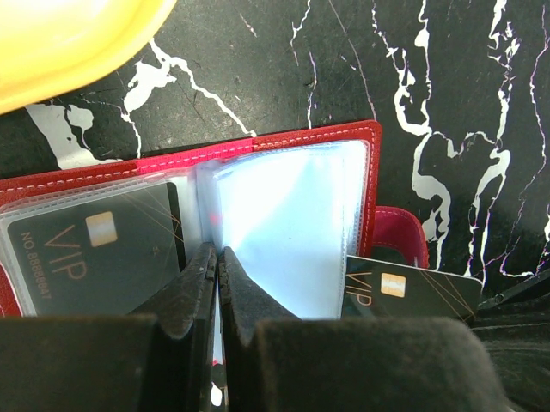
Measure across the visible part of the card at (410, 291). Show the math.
Real size ≈ 5.1 cm
Edge pixels: (345, 286), (479, 297)
Size in pixels = √((479 - 345)² + (297 - 286)²) = 134 px
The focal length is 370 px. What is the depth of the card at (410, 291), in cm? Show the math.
Distance = focal length × real size / size in pixels = 370 × 5.1 / 134 = 14.1 cm
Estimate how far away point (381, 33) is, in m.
0.14
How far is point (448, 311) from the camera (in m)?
0.14
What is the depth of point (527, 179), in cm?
20.6
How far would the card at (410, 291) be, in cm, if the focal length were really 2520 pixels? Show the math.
Distance = focal length × real size / size in pixels = 2520 × 5.1 / 134 = 95.9 cm
